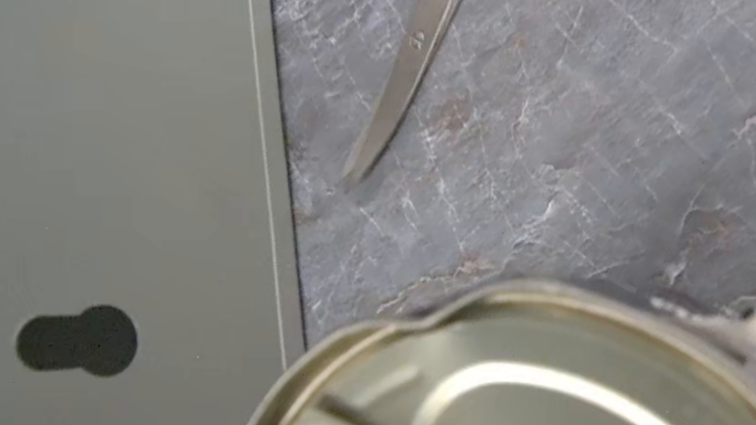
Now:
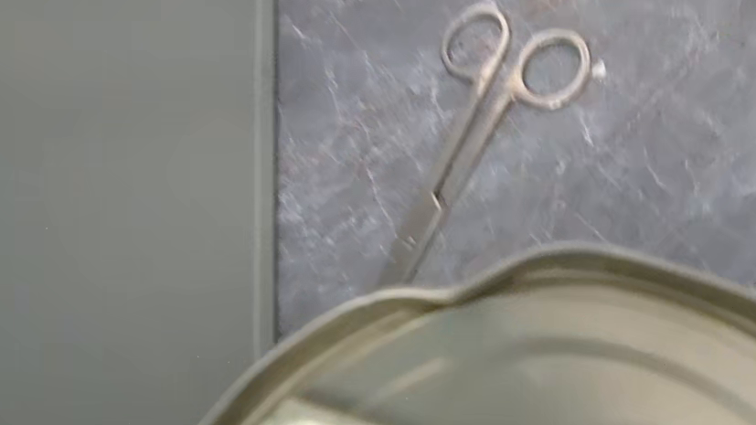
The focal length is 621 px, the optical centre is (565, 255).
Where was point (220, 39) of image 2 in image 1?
out of view
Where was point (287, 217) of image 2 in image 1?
[285, 15]
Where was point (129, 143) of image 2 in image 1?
out of view
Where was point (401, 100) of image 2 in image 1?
out of view
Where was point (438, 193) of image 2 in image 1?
out of view
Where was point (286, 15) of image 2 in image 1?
out of view
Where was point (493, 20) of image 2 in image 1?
out of view
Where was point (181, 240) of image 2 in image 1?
[163, 38]
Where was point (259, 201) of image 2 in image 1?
out of view
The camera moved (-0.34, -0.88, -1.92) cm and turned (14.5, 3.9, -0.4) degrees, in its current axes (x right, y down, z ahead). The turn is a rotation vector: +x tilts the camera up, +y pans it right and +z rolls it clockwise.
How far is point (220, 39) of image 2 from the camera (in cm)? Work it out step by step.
In image 1: out of view, so can't triangulate
Depth by eye ≈ 22.4 cm
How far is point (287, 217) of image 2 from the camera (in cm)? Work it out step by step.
In image 1: (285, 15)
Lens distortion: small, but non-square pixels can throw off triangulation
Depth by eye ≈ 23.1 cm
